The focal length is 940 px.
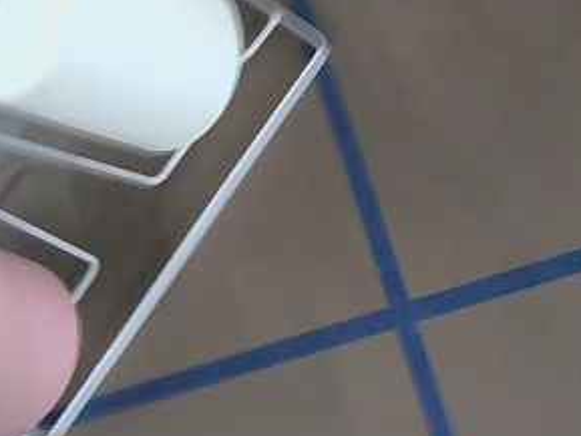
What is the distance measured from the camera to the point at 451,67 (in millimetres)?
422

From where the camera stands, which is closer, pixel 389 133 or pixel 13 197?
pixel 389 133

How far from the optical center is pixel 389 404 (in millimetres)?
412

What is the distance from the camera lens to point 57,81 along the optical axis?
0.30 meters

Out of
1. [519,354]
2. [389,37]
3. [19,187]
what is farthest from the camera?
[19,187]

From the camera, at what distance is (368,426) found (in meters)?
0.41

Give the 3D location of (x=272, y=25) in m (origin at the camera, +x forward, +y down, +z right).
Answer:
(0.436, -0.091, -0.009)

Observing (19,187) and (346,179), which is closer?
(346,179)

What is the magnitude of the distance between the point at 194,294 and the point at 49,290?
0.08 meters

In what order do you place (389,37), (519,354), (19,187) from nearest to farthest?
(519,354)
(389,37)
(19,187)

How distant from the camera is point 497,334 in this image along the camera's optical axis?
40.5 cm

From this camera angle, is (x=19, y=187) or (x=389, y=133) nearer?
(x=389, y=133)

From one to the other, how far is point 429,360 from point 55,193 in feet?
0.63

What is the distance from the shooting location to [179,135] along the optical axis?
1.150 ft

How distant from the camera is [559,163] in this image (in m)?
0.41

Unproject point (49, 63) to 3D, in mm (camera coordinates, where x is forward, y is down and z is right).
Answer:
(292, -48, -75)

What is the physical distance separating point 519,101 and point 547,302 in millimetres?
90

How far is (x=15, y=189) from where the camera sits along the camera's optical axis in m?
0.46

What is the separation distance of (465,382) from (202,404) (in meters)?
0.12

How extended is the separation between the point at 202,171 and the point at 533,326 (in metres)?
0.17

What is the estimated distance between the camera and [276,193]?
0.43 meters

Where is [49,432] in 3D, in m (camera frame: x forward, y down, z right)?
(0.436, 0.096, -0.108)

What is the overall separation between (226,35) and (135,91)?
4.3cm
